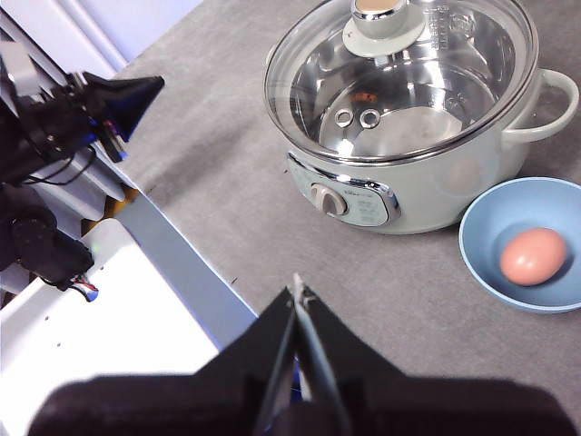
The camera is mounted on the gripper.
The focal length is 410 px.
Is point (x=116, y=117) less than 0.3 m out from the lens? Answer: No.
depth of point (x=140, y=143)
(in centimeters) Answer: 65.8 cm.
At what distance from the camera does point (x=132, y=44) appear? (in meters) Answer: 1.381 m.
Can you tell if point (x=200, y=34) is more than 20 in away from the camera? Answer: Yes.
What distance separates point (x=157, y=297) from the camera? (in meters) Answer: 0.503 m.
